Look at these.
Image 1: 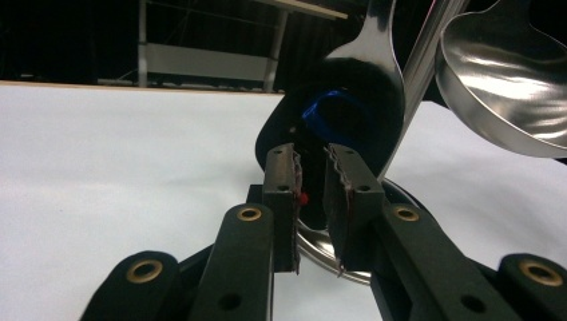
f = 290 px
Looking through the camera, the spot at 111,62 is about 161.4 centimeters away.
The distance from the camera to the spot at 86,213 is 17.2 centimeters.
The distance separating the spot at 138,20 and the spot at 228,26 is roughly 44.5 centimeters.
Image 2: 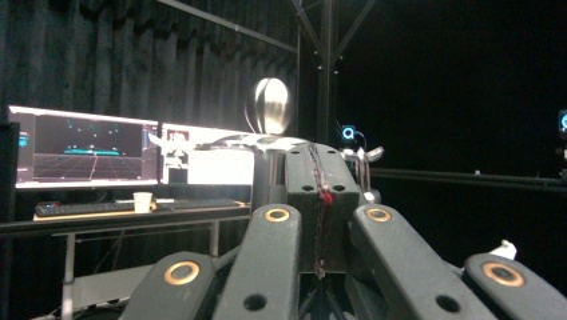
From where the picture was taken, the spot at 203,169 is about 172.3 centimeters away.
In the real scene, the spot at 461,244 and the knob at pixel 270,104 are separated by 123.8 centimeters, point to point.
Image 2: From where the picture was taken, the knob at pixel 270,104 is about 17.4 centimeters away.
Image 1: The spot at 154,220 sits 18.0 centimeters from the camera.
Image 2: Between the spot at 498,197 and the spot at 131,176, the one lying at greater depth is the spot at 131,176.
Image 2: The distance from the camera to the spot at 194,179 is 169.4 centimeters.
